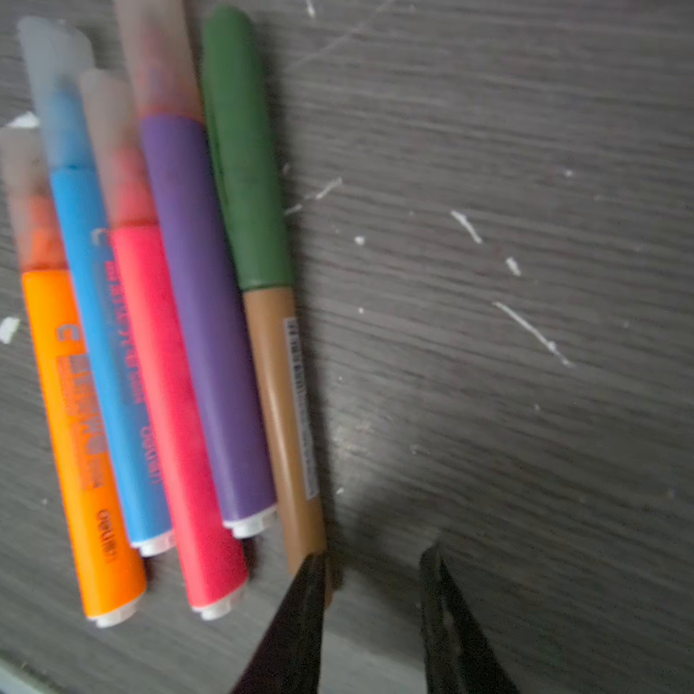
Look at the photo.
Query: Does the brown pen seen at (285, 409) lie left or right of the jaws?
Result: left
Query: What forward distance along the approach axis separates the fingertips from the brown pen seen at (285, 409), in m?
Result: 0.018 meters
